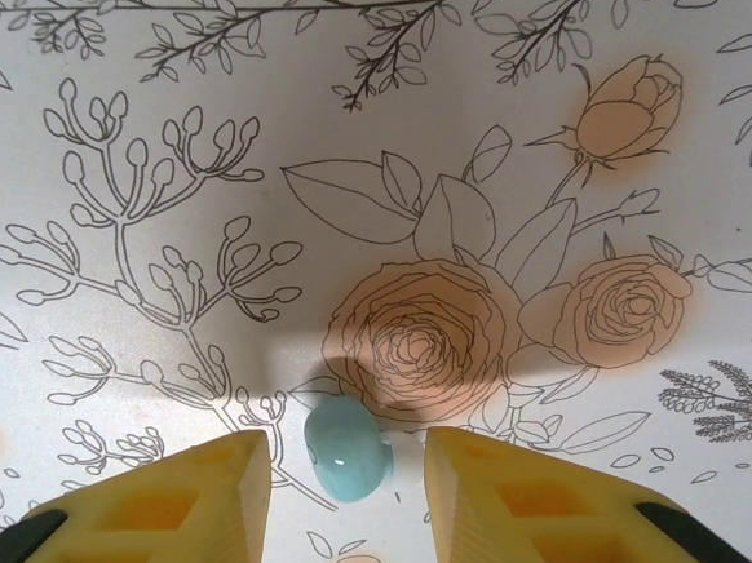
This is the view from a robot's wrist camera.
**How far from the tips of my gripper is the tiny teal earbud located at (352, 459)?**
I estimate 0.8 centimeters.

